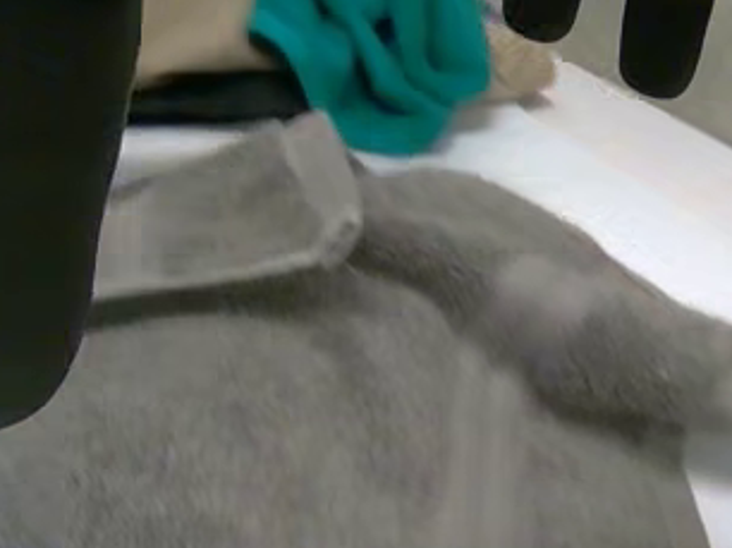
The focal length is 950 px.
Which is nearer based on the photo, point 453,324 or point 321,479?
point 321,479

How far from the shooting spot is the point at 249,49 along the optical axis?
548 millimetres

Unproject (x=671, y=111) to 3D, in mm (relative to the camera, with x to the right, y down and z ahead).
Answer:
(274, -147, 831)

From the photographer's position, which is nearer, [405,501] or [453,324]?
[405,501]

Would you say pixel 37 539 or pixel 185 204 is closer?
pixel 37 539

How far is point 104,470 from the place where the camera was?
0.280 metres

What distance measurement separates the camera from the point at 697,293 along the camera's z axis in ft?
1.608

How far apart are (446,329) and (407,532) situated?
0.394 feet

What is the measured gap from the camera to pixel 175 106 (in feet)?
1.764

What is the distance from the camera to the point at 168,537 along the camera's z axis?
0.867ft

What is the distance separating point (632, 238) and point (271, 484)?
31.6 cm

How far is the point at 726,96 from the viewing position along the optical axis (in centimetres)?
78.5

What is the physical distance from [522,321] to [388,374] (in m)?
0.059

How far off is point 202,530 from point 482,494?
9.3 cm

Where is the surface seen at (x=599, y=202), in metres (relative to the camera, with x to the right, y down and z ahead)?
(0.144, -0.044, 0.574)

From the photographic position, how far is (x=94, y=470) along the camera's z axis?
0.915ft

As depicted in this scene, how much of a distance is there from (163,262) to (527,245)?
5.78 inches

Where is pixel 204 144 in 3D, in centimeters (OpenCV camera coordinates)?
(-8.2, -6.6, 52.1)

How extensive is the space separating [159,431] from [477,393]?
12.1 cm

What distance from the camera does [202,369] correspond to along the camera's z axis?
1.087 ft

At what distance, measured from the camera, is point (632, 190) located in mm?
610
